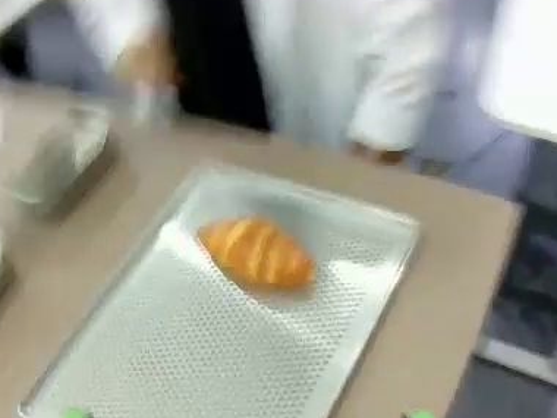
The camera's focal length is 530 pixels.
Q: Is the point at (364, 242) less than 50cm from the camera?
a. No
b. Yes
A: a
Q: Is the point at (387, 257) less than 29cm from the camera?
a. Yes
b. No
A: b
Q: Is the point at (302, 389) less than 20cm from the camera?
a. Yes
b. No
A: b
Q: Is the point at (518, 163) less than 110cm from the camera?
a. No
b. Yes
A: a
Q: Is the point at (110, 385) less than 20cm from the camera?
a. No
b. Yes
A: a
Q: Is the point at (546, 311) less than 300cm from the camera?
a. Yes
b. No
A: a
